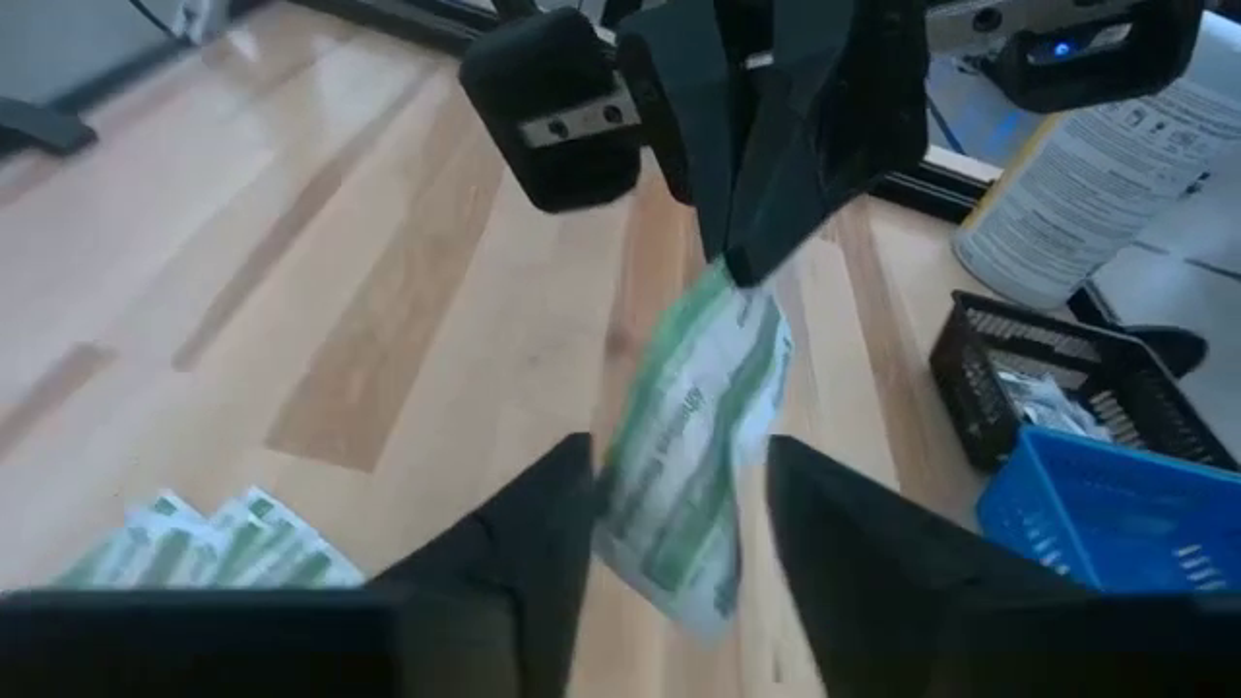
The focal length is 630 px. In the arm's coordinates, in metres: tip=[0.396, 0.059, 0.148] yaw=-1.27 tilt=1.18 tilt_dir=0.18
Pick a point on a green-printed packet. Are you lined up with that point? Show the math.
Green-printed packet: at (697, 444)
Spot straight below the gripper: (682, 457)
Gap right in the image ≈ 0.001 m
Gap up in the image ≈ 0.001 m
Image right, in the arm's axes = (cos(yaw), sin(yaw)) = (cos(-1.27), sin(-1.27)) = (0.296, -0.955)
Image up, in the arm's axes = (-sin(yaw), cos(yaw)) = (0.955, 0.296)
Move = gap right * image right + gap up * image up = 0.001 * (0.296, -0.955) + 0.001 * (0.955, 0.296) = (0.001, -0.001) m
New position = tip + move = (0.396, 0.059) + (0.001, -0.001) = (0.397, 0.058) m
Distance to move = sqrt(0.001^2 + (-0.001)^2) = 0.001 m
Lined up (within 0.02 m)? 0.001 < 0.02, so yes
